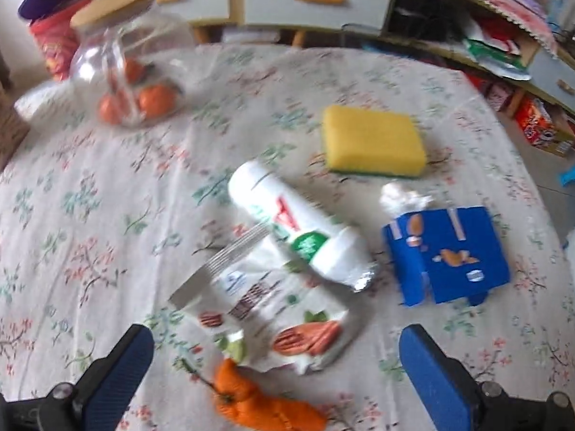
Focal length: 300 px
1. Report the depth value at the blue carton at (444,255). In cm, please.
Approximately 18.7 centimeters.
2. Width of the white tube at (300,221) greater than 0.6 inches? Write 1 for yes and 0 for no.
1
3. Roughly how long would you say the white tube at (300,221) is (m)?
I make the white tube at (300,221) about 0.116 meters.
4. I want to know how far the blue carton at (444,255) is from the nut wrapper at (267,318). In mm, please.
approx 133 millimeters
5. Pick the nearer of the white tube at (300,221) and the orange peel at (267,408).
The closer one is the orange peel.
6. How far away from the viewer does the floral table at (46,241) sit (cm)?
Looks like 20.0 centimeters.
